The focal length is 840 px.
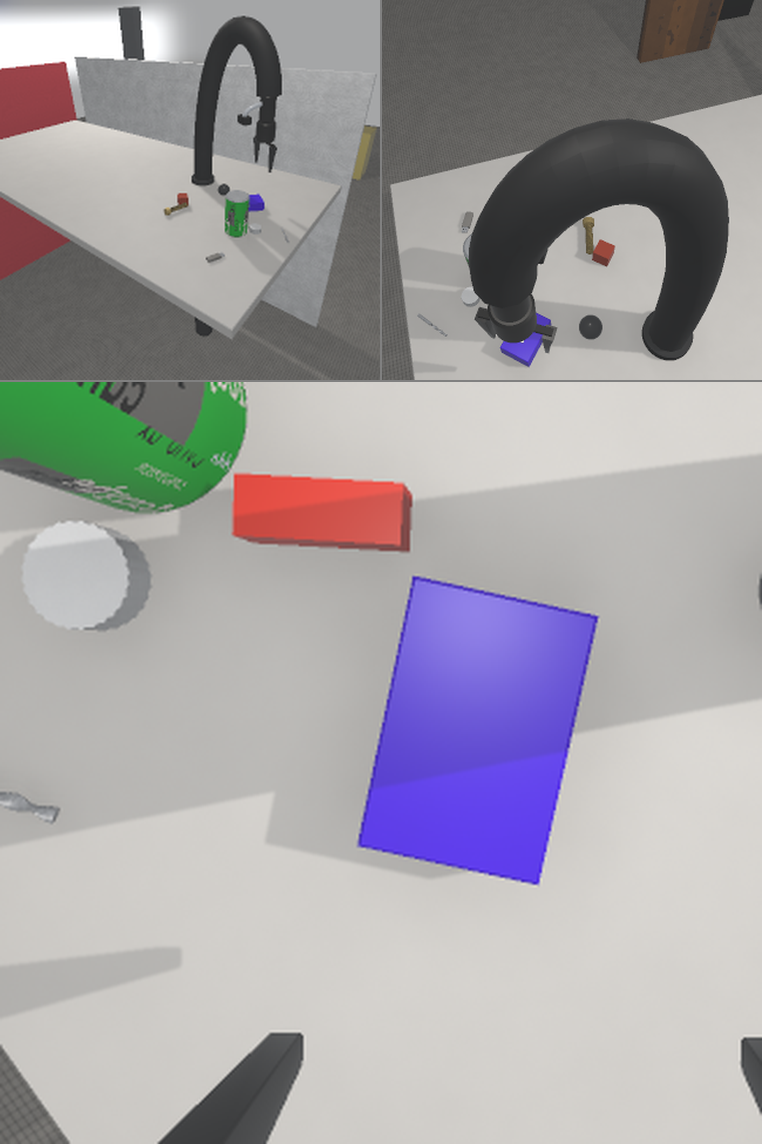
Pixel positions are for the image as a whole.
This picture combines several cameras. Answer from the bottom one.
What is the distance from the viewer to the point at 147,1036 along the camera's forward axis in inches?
12.35

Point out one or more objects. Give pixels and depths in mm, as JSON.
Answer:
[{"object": "cap", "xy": [86, 577], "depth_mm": 278}, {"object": "block", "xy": [475, 730], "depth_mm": 247}]

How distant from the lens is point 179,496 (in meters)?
0.270

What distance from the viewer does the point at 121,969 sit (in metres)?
0.312

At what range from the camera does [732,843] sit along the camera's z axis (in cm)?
27.0

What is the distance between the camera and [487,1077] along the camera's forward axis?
296 mm

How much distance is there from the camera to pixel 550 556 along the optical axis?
267mm

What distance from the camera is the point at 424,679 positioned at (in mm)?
247
